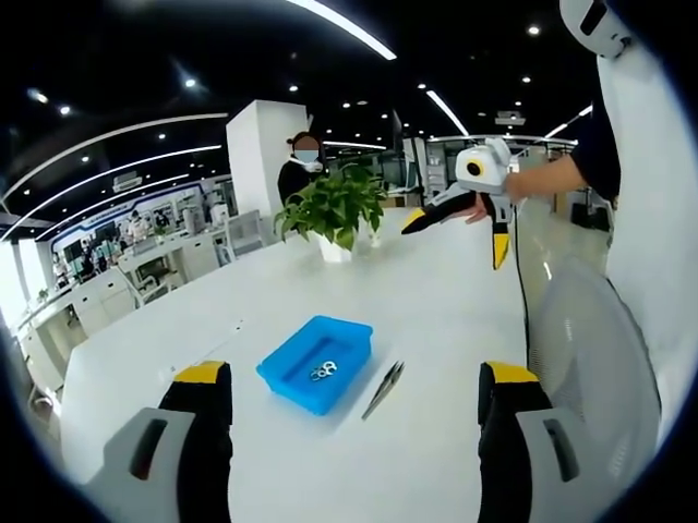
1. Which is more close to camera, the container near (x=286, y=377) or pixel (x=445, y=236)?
container near (x=286, y=377)
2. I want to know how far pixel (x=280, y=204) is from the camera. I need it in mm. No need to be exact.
3167
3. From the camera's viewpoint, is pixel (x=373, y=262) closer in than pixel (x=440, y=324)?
no
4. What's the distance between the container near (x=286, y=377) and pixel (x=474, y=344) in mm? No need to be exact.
328
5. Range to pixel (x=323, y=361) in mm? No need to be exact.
371
